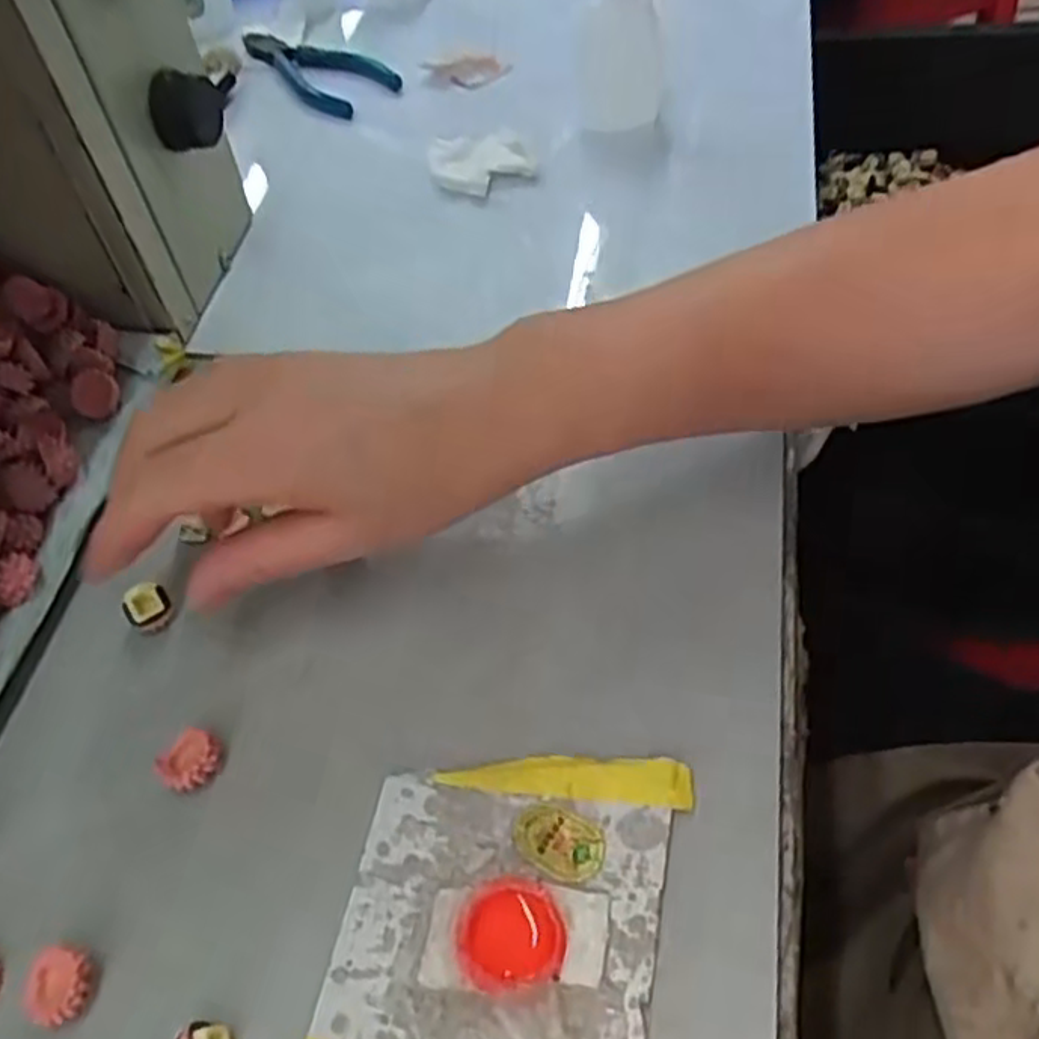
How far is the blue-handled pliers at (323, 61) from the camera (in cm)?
56.6
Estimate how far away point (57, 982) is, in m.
0.260
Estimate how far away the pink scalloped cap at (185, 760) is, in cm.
29.9
